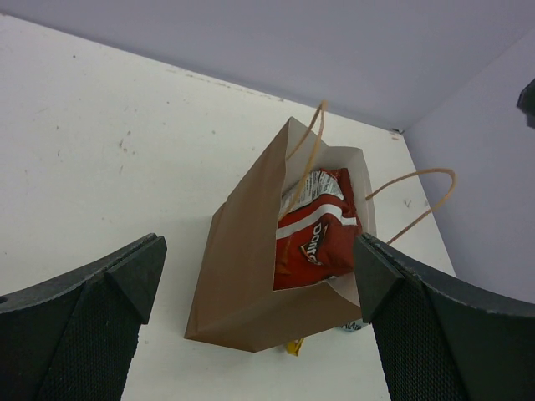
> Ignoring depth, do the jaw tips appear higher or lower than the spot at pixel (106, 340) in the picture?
Higher.
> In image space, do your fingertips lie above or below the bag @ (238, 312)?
Above.
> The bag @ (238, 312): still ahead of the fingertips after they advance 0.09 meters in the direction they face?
No.
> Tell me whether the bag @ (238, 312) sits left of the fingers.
Yes.
